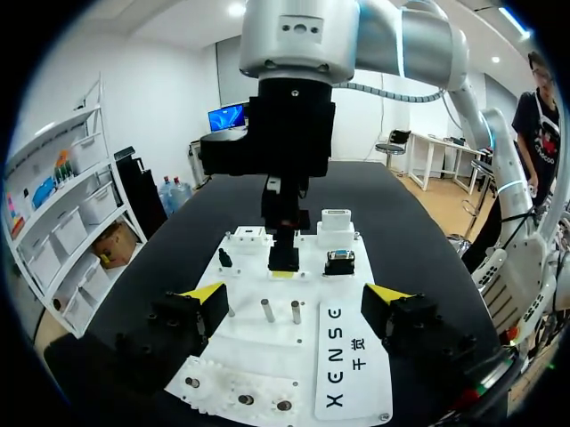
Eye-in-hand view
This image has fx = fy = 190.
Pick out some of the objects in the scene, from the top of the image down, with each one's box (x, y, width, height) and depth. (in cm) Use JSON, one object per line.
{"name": "computer monitor", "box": [208, 104, 38, 28], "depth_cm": 253.6}
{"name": "black office chair", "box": [376, 130, 35, 40], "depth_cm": 171.3}
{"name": "white connector block", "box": [322, 209, 29, 22], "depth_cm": 28.2}
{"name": "metal peg", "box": [261, 299, 14, 24], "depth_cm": 16.8}
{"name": "metal peg", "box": [291, 301, 10, 24], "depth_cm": 16.6}

